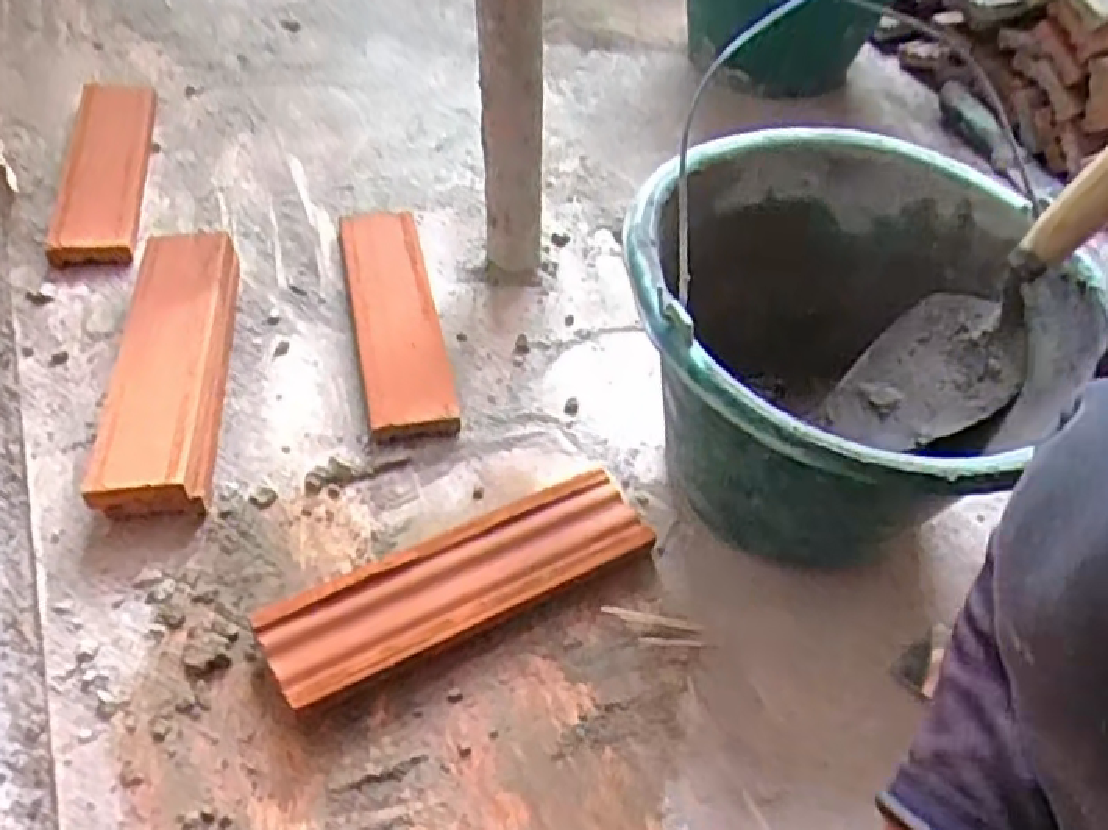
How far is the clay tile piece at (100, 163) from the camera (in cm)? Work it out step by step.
Edges: (114, 83), (86, 263)
Physical size ≈ 14.9 cm
Apparent size = √((114 − 86)² + (263 − 83)²) = 182 px
Focal length ≈ 950 px
Depth = focal length × physical size ÷ apparent size = 950 × 14.9 ÷ 182 = 77.8 cm
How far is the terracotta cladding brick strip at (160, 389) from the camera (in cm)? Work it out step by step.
Edges: (186, 234), (141, 514)
Physical size ≈ 18.7 cm
Apparent size = √((186 − 141)² + (514 − 234)²) = 284 px
Depth = focal length × physical size ÷ apparent size = 950 × 18.7 ÷ 284 = 62.6 cm
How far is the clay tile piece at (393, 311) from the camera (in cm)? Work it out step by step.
Edges: (379, 210), (417, 434)
Physical size ≈ 16.3 cm
Apparent size = √((417 − 379)² + (434 − 210)²) = 227 px
Depth = focal length × physical size ÷ apparent size = 950 × 16.3 ÷ 227 = 68.2 cm
